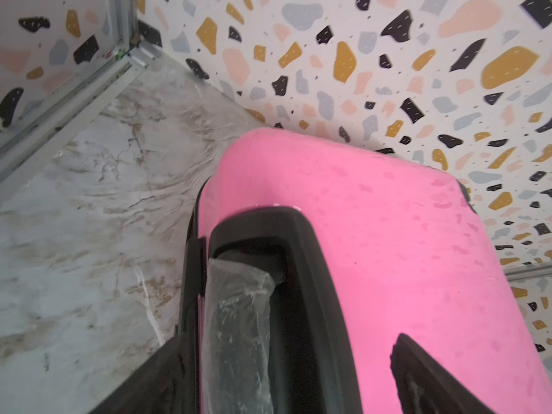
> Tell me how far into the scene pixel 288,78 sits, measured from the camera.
0.452 m.
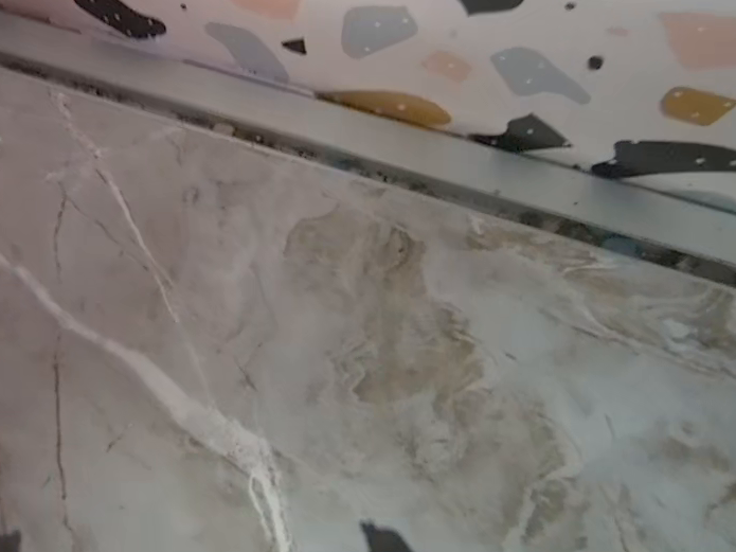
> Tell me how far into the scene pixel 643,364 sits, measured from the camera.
0.300 m.
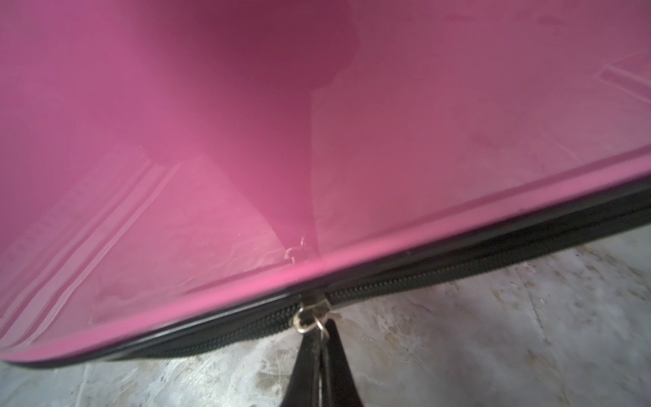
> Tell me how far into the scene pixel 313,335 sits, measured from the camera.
0.083 m.
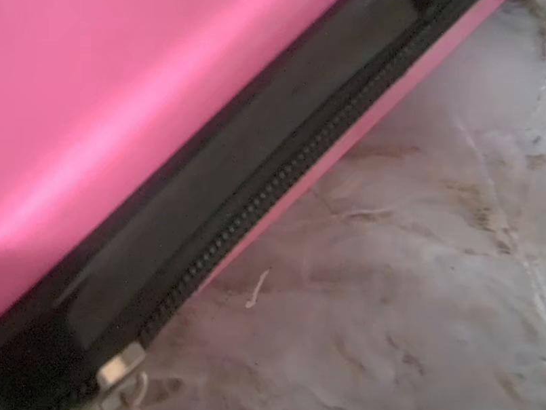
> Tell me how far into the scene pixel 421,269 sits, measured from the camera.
0.209 m.
